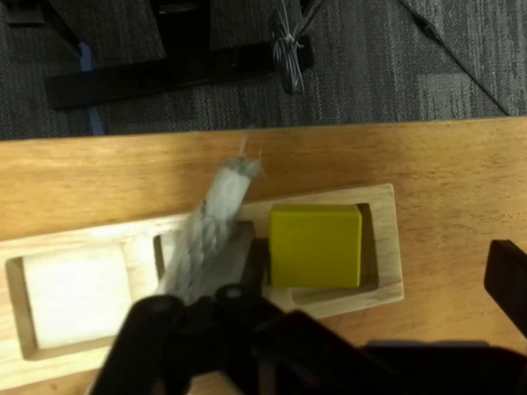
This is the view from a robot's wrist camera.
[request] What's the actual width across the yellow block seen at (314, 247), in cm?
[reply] Something like 3.1 cm.
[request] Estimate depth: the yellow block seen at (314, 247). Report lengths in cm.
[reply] The depth is 13.8 cm.
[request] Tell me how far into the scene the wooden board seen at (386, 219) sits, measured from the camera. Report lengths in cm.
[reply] Depth: 17.5 cm.
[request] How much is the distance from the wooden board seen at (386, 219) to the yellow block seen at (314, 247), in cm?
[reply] It's about 4.9 cm.
